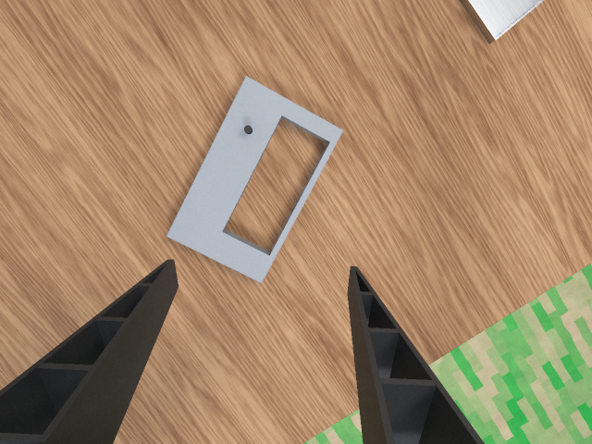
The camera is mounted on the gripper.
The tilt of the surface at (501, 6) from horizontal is 0°.
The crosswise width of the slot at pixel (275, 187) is 4.5 centimetres.
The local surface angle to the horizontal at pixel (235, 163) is 0°.
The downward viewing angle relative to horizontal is 81°.
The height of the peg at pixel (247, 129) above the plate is 1.0 centimetres.
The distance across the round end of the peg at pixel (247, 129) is 0.6 centimetres.
